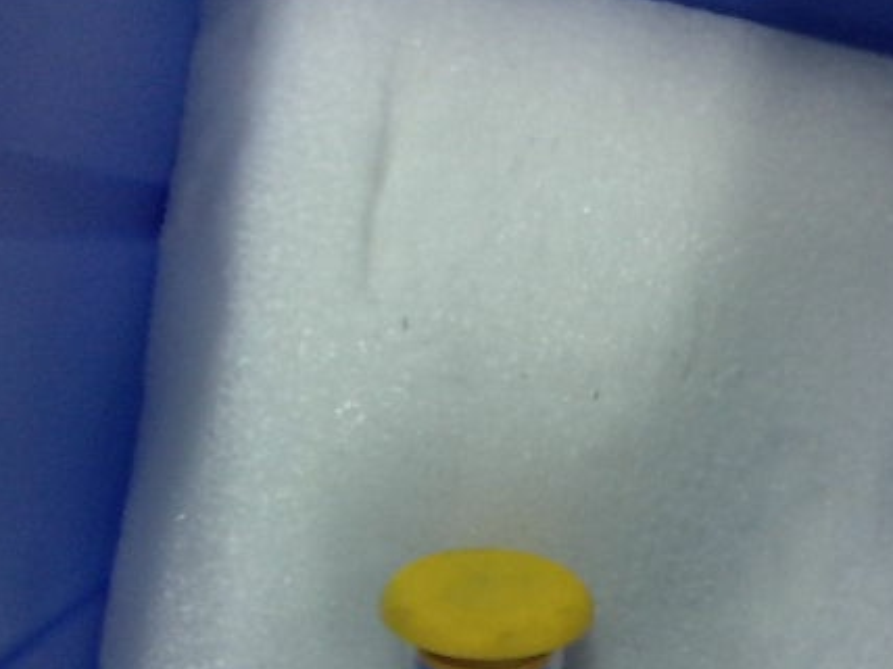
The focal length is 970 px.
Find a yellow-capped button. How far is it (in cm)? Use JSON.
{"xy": [464, 603], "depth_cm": 17.1}
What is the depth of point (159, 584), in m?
0.197
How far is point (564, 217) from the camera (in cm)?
18.5
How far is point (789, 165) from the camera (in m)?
0.183
